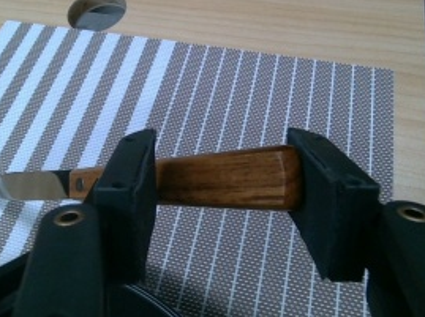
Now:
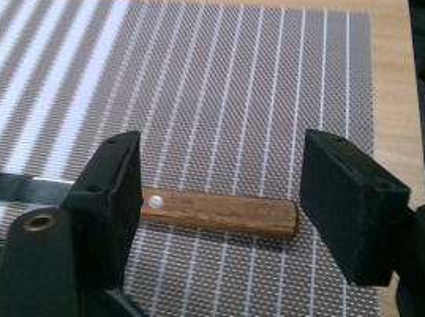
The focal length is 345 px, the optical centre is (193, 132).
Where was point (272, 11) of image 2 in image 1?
[305, 61]
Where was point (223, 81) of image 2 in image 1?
[261, 125]
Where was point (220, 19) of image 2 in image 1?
[258, 66]
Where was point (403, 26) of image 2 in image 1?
[423, 83]
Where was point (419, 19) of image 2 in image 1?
out of view
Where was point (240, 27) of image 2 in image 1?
[276, 75]
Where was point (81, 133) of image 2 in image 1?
hidden
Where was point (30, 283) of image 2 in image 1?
on the gripper
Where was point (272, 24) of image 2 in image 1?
[305, 74]
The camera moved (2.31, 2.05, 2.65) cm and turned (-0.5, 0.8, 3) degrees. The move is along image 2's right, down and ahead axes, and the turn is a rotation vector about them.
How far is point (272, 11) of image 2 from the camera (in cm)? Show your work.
Match in image 1: (305, 61)
Lens distortion: small
Without the rotation = (305, 61) rotated by (0.5, -0.8, -3) degrees = (296, 53)
Shift in y = 53 - 11 = 42 px
Pixels from centre = 53 - 132 = -79 px
Depth = (focal length * move down - pixels from centre * move ahead) / shift = (345 * 2.05 - (-79) * 2.65) / 42 = (707.25 - (-209.35)) / 42 = 916.6 / 42 = 21.8 cm
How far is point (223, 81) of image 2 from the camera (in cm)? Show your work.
Match in image 1: (261, 125)
Lens distortion: small
Without the rotation = (261, 125) rotated by (0.5, -0.8, -3) degrees = (255, 119)
Shift in y = 119 - 81 = 38 px
Pixels from centre = 119 - 132 = -13 px
Depth = (focal length * move down - pixels from centre * move ahead) / shift = (345 * 2.05 - (-13) * 2.65) / 38 = (707.25 - (-34.45)) / 38 = 741.7 / 38 = 19.5 cm
